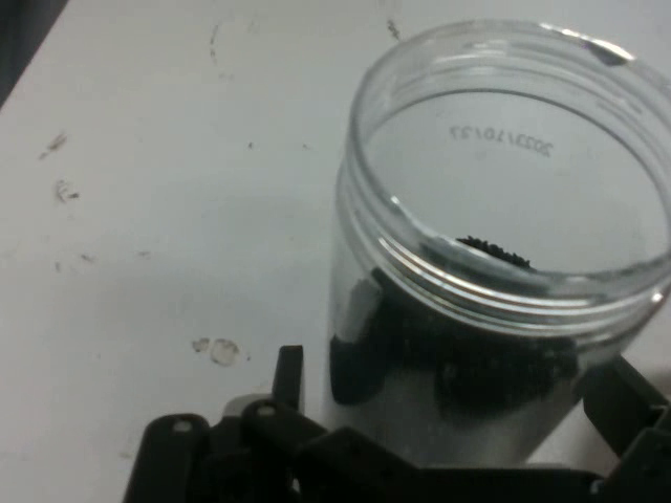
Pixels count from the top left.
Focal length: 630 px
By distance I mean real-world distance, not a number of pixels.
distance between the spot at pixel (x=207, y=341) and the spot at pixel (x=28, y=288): 8.7 cm
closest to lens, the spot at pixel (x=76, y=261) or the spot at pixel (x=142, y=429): The spot at pixel (x=142, y=429)
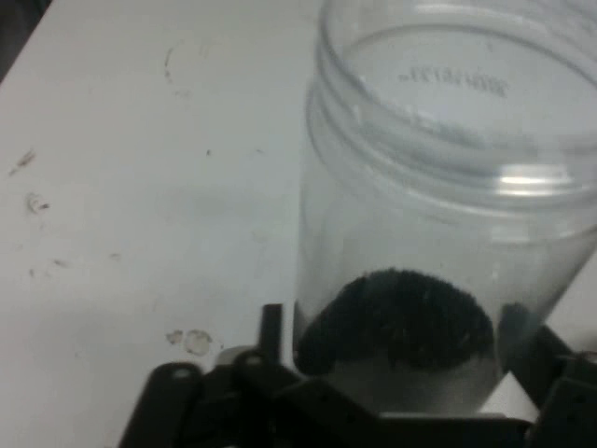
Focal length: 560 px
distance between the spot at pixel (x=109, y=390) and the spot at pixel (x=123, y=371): 1.0 cm
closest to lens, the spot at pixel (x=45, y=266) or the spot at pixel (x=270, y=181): The spot at pixel (x=45, y=266)
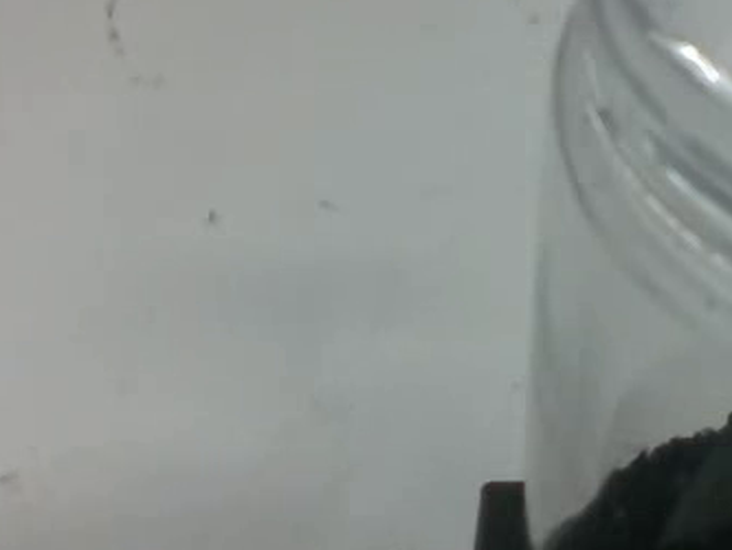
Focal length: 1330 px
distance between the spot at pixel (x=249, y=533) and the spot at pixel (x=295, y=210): 9.7 cm
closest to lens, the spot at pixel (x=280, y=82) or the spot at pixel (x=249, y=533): The spot at pixel (x=249, y=533)
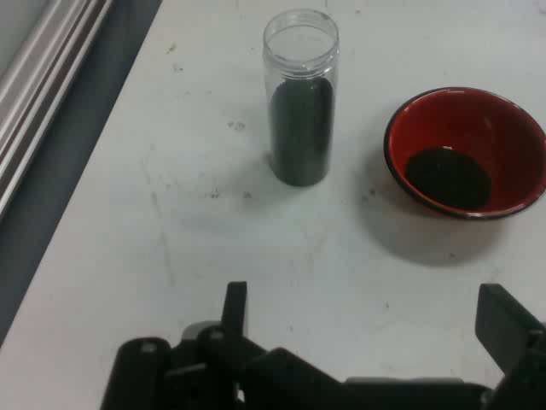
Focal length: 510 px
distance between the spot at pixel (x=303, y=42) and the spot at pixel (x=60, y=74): 45.7 cm
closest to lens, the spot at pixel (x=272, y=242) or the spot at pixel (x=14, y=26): The spot at pixel (x=272, y=242)
